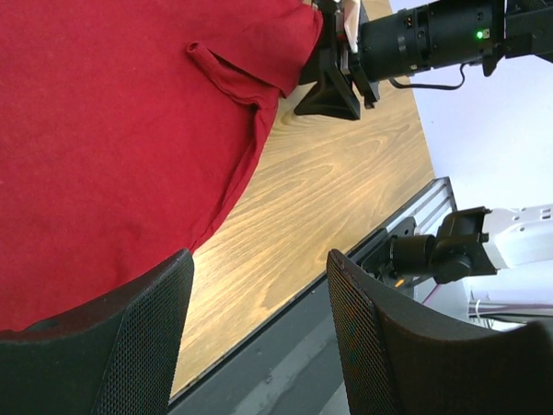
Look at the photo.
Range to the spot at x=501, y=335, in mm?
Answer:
about 40mm
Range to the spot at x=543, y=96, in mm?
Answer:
about 615mm
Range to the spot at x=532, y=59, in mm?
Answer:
about 605mm
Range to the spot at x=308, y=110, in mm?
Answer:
about 419mm
